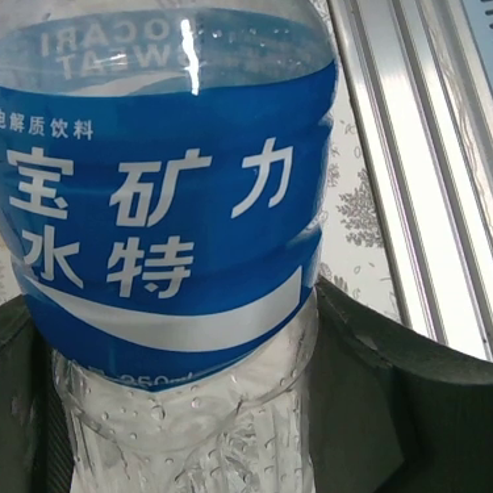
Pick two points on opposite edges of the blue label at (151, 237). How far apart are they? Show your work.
True size ≈ 5.3 cm
Opposite edges: (147, 12), (154, 388)
Size in pixels = √((154 - 147)² + (388 - 12)²) = 376 px
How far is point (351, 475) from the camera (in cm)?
8.2
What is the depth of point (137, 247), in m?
0.065
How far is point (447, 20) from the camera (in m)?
0.367
